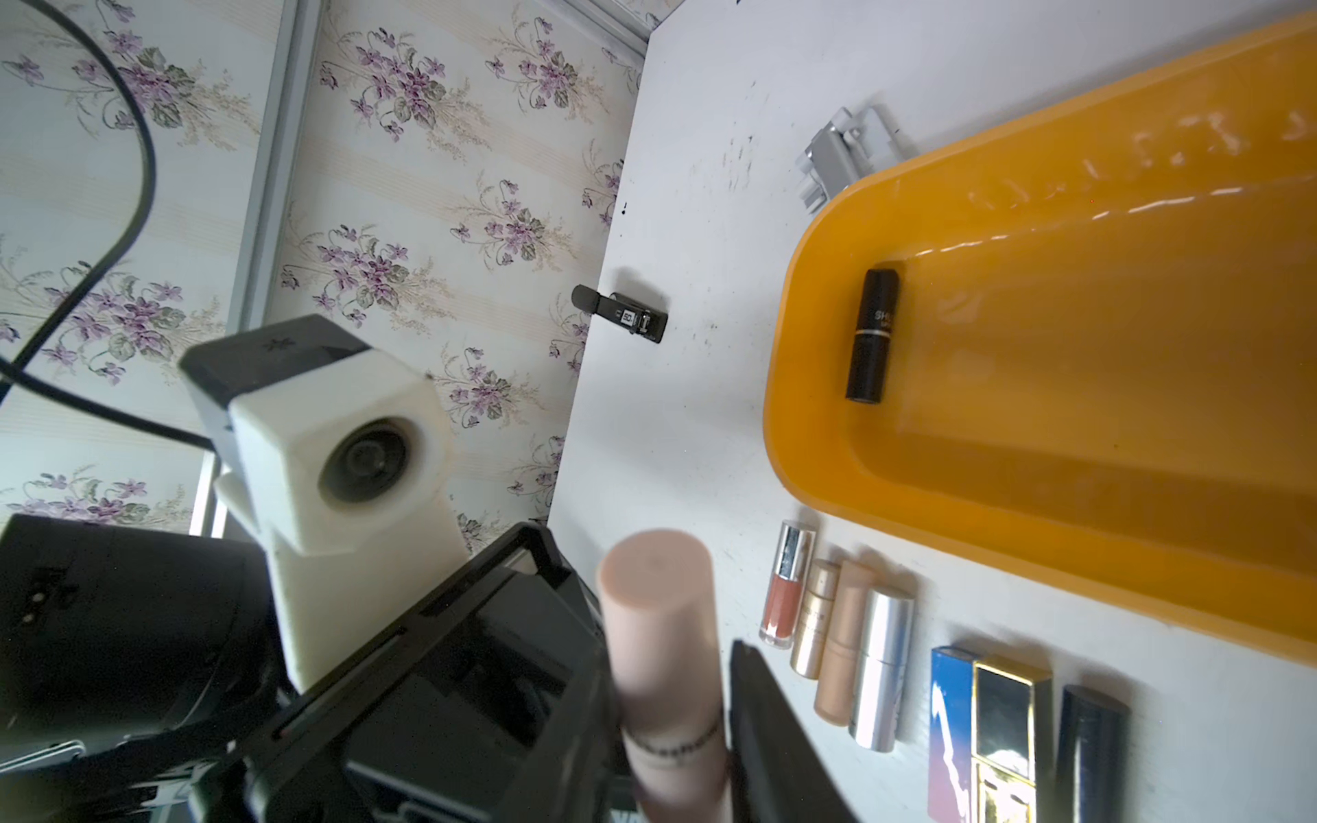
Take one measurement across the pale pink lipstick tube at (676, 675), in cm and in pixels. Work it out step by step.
True span ≈ 1.8 cm
Edge pixels: (614, 681), (720, 672)
Apparent span = √((720 − 614)² + (681 − 672)²) = 106 px
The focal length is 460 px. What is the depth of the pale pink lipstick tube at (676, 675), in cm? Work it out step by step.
Distance = focal length × true span / apparent span = 460 × 1.8 / 106 = 7.8 cm
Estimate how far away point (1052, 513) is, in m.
0.20
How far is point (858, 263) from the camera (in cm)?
28.2
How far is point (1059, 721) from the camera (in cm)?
19.7
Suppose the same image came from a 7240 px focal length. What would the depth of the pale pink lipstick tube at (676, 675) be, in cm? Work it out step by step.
Distance = focal length × true span / apparent span = 7240 × 1.8 / 106 = 122.9 cm
